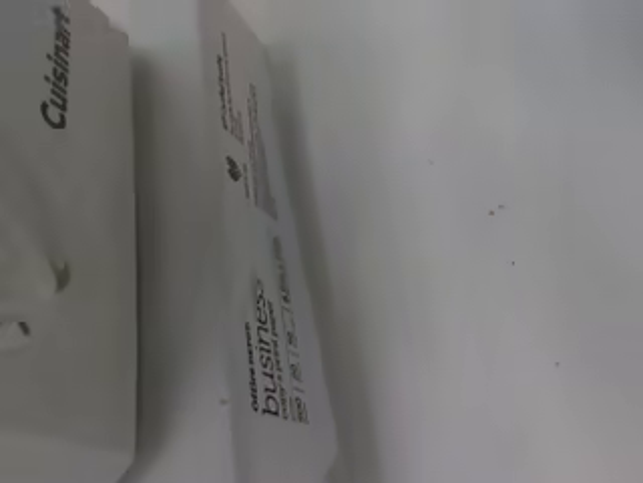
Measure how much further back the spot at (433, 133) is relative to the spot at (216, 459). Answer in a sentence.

The distance from the camera to the spot at (433, 133) minus the distance to the spot at (216, 459) comes out to 0.086 m.

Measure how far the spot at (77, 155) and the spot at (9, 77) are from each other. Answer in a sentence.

Measured in 3D, the distance from the spot at (77, 155) to the spot at (9, 77) is 0.025 m.

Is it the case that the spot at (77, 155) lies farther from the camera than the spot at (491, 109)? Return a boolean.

False

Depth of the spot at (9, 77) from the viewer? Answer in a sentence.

The distance from the camera to the spot at (9, 77) is 0.154 m.

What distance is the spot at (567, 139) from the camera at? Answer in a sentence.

The distance from the camera to the spot at (567, 139) is 0.211 m.

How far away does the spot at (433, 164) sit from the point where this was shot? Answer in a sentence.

Along the camera's viewing axis, the spot at (433, 164) is 0.229 m out.

